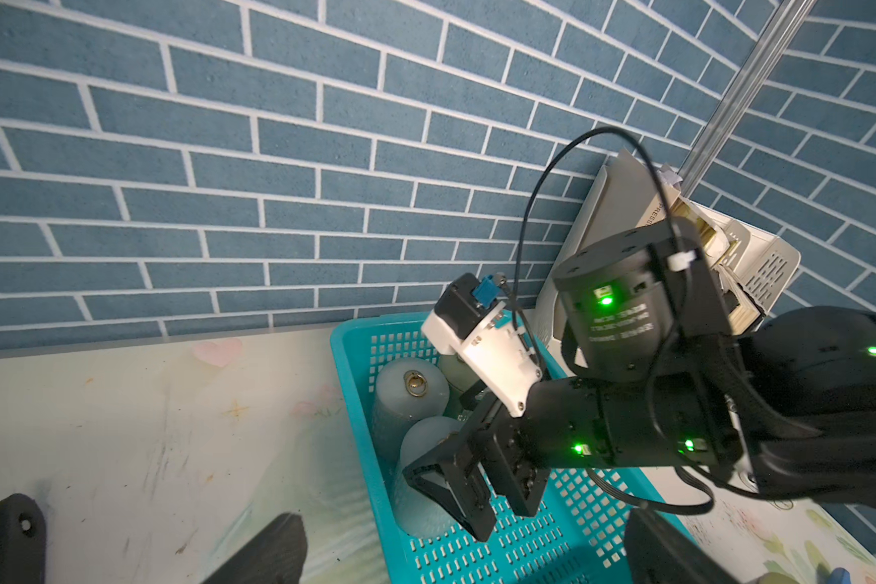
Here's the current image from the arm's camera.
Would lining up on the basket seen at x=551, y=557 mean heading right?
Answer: yes
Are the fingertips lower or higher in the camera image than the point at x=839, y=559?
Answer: higher
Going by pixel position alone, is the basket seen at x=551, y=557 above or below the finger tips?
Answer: below
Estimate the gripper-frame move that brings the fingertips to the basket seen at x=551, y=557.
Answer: 9.3 cm right / 28.2 cm down / 15.4 cm forward
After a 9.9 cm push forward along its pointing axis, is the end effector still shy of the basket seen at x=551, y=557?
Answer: yes
